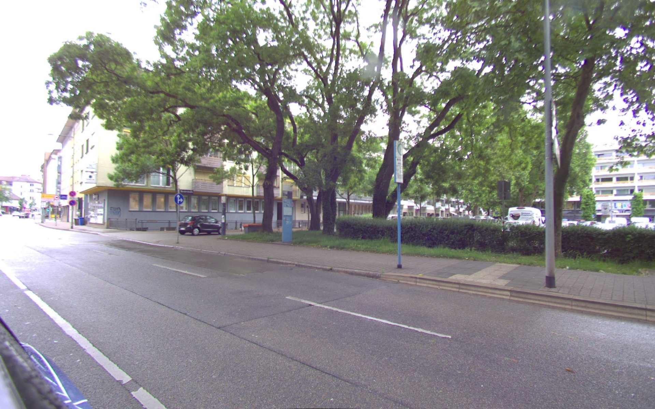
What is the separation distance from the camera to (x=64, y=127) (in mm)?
55092

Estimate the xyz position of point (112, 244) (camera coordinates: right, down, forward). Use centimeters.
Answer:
(-1134, 214, 1842)

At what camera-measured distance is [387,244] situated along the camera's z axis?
13.9 metres

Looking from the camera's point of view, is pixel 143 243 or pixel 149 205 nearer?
pixel 143 243

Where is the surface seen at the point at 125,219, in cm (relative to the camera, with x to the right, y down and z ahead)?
(-1921, 156, 3317)

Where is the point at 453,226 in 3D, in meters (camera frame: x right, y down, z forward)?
(5.33, 0.89, 13.83)

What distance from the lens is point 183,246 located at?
16.7 m

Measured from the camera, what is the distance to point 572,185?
51.1 m

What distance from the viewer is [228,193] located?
4123cm

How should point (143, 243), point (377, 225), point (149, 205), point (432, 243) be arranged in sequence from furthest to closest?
point (149, 205)
point (143, 243)
point (377, 225)
point (432, 243)

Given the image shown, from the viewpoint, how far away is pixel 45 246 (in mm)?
15906

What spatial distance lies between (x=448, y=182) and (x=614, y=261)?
480 inches

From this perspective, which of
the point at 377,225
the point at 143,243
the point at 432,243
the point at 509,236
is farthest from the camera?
the point at 143,243

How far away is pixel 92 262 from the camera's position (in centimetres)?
1072

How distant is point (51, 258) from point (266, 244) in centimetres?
821

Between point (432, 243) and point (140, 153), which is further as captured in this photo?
point (140, 153)

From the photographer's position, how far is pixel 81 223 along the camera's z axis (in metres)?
41.9

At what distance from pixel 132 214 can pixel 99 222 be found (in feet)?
12.4

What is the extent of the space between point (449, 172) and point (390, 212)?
436cm

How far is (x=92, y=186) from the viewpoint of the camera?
3185cm

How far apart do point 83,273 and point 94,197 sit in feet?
110

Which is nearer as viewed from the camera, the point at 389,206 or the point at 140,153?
the point at 389,206

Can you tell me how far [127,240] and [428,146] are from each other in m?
18.3
